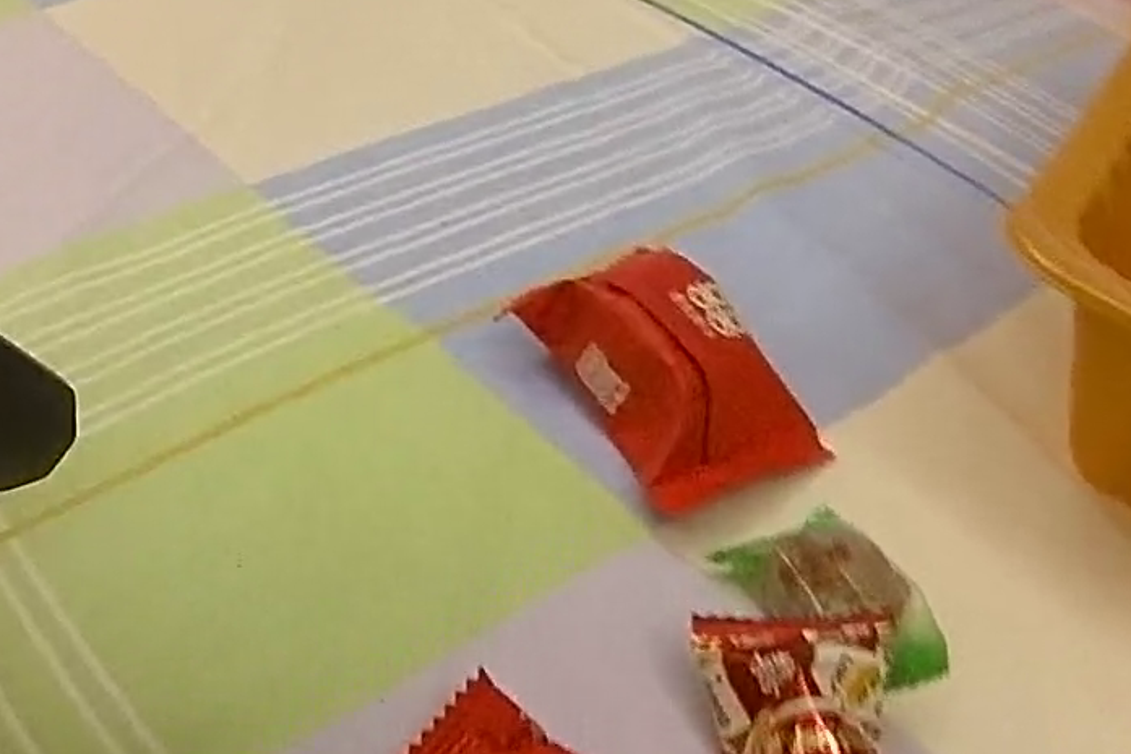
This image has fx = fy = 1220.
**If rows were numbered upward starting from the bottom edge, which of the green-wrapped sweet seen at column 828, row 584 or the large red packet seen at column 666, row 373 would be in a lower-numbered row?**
the green-wrapped sweet

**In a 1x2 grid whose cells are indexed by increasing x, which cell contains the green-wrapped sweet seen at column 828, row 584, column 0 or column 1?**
column 1

